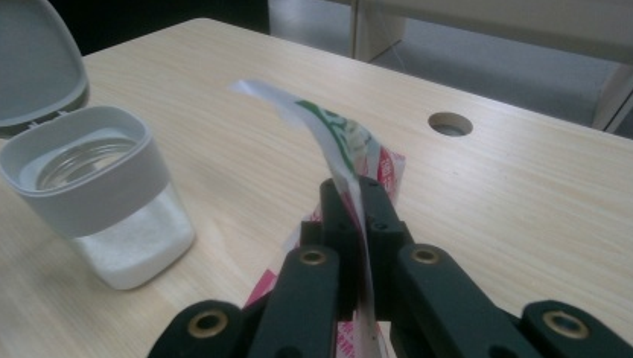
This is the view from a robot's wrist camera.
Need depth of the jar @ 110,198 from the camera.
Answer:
0.185 m
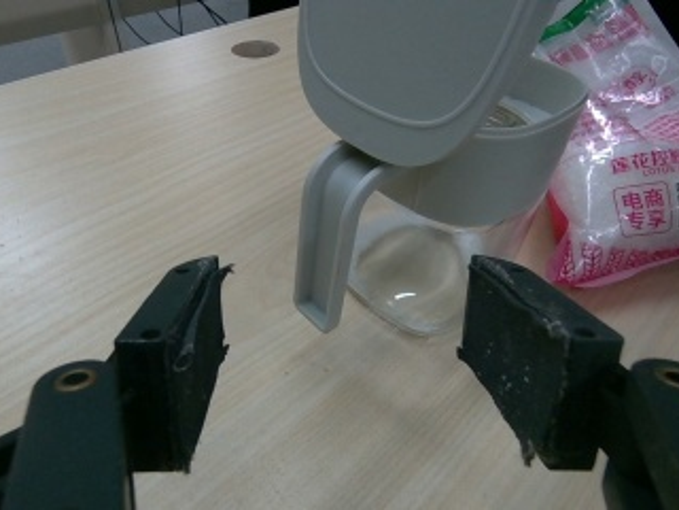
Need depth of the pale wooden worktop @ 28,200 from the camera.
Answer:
0.268 m
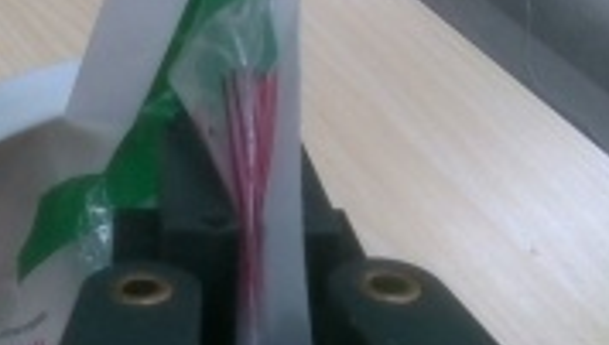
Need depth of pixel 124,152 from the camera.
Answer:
0.100 m
